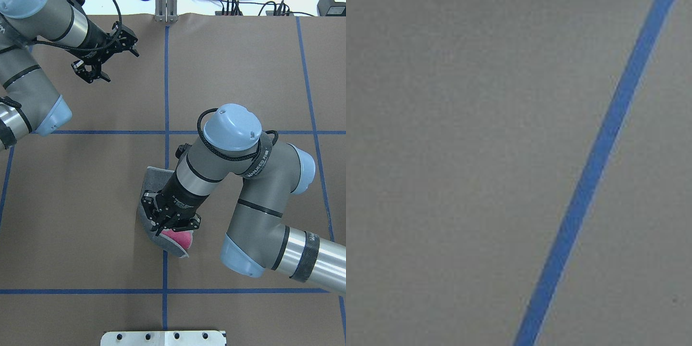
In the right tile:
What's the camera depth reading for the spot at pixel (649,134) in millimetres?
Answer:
The distance between the lens and the spot at pixel (649,134) is 356 millimetres.
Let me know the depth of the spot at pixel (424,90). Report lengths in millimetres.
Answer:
Looking through the camera, the spot at pixel (424,90) is about 287 millimetres away.
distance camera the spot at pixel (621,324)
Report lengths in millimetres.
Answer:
In camera coordinates, the spot at pixel (621,324) has a depth of 355 millimetres.
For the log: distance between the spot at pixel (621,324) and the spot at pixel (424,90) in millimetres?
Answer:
The distance from the spot at pixel (621,324) to the spot at pixel (424,90) is 146 millimetres.
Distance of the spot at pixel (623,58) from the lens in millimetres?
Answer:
The spot at pixel (623,58) sits 344 millimetres from the camera.
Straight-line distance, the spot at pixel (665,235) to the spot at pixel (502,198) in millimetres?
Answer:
Measured point to point, the spot at pixel (665,235) and the spot at pixel (502,198) are 94 millimetres apart.
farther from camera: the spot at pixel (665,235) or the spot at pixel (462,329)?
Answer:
Of the two, the spot at pixel (665,235) and the spot at pixel (462,329), the farther is the spot at pixel (665,235).
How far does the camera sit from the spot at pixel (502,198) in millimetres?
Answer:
The image puts the spot at pixel (502,198) at a depth of 312 millimetres.
